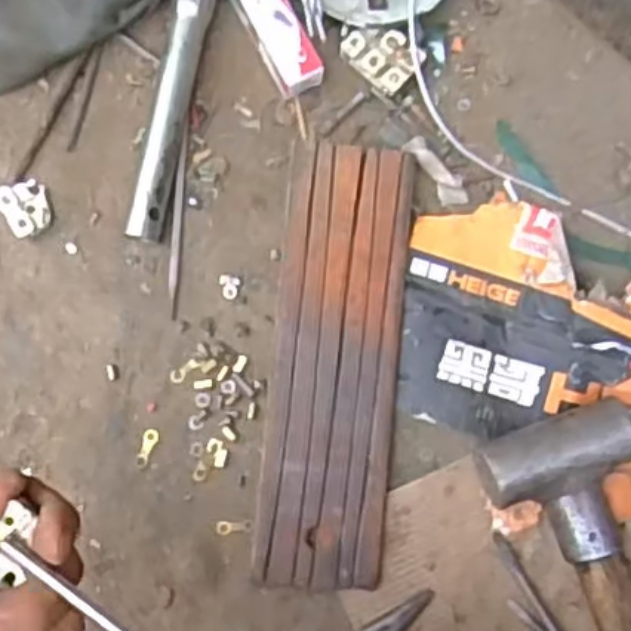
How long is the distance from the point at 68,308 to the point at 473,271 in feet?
0.819

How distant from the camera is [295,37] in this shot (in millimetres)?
557

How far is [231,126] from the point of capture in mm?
573

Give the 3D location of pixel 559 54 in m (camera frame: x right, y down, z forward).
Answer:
(0.160, -0.171, 0.595)

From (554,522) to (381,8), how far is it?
1.096 ft

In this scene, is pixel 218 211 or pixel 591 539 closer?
pixel 591 539

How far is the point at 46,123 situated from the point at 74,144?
0.020 meters

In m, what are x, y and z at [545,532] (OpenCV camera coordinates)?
(0.138, 0.130, 0.532)

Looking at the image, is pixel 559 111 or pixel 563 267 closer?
pixel 563 267

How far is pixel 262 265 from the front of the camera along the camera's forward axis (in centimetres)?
55.8

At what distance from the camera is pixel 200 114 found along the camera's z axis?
0.571 metres

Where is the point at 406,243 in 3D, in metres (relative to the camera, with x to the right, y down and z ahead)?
(0.055, -0.043, 0.545)

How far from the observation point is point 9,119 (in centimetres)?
56.2

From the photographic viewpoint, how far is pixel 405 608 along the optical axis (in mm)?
529

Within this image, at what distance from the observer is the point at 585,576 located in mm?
514

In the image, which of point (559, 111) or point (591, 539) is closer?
point (591, 539)

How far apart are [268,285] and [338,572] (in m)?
0.178

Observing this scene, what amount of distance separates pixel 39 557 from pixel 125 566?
0.642ft

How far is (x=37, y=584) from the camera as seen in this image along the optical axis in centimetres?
34.2

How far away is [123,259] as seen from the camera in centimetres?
55.5

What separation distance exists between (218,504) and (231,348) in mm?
94
